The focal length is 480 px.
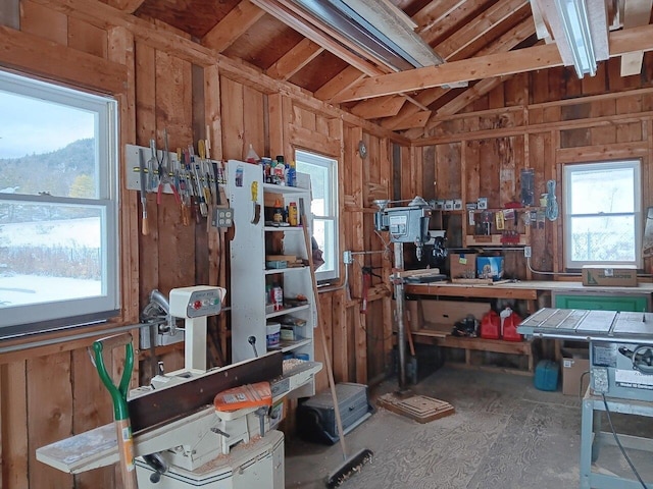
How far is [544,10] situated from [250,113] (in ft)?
6.04

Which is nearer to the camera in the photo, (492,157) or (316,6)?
(316,6)

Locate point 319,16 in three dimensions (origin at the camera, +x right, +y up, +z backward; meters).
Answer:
(-0.03, 1.15, -2.41)

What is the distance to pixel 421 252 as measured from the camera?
508 cm

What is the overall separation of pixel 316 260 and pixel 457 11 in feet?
7.27

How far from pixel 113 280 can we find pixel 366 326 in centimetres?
271

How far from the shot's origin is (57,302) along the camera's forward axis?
82.8 inches

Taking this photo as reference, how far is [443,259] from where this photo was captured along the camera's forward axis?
5.21m

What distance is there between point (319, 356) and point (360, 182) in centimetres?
161

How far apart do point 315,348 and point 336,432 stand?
25.3 inches

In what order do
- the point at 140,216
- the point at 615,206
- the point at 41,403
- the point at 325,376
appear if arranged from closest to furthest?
the point at 41,403
the point at 140,216
the point at 325,376
the point at 615,206

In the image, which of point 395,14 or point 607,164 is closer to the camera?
point 395,14

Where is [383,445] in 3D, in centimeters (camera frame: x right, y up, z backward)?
(39, -137, -325)

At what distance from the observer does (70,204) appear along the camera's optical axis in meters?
2.15

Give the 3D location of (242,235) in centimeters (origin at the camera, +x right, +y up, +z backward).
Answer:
(-50, 5, -281)

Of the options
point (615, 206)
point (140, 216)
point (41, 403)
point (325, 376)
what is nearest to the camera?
point (41, 403)

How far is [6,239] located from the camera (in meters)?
1.95

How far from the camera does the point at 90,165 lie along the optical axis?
88.7 inches

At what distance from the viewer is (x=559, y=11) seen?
2145 millimetres

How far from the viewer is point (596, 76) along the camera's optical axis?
4.60 m

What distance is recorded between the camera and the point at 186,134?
2.70m

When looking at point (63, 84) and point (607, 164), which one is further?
point (607, 164)

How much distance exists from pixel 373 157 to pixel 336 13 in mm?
2375
